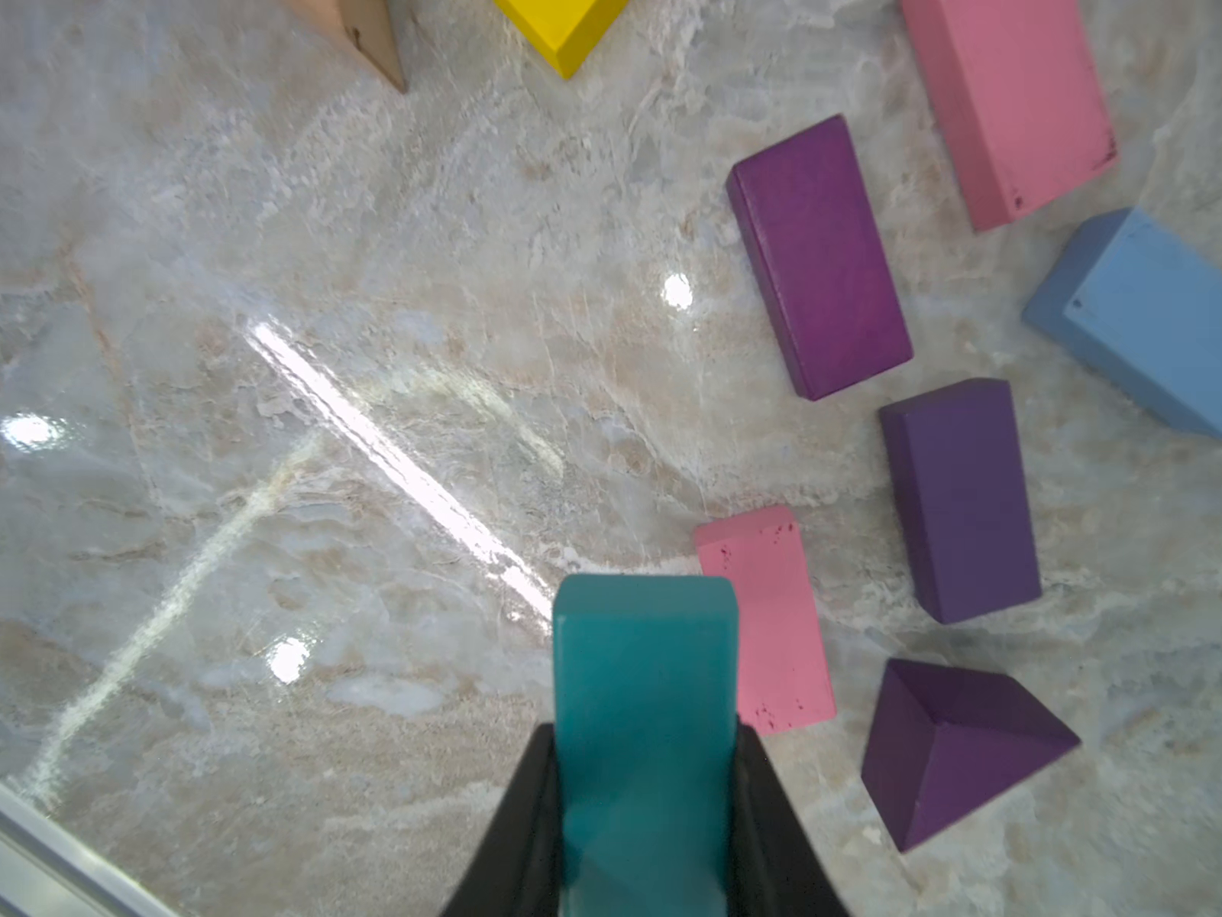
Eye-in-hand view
> depth check: the teal rectangular block near (644, 632) vs the small pink block near (751, 549), which is farther
A) the teal rectangular block
B) the small pink block
B)
> how wide would u say the purple rectangular block near (797, 189) is
A) 114 millimeters
B) 32 millimeters
C) 60 millimeters
D) 215 millimeters
B)
> So how far away from us is the purple rectangular block near (797, 189) in this picture?
A) 128 millimeters
B) 194 millimeters
A)
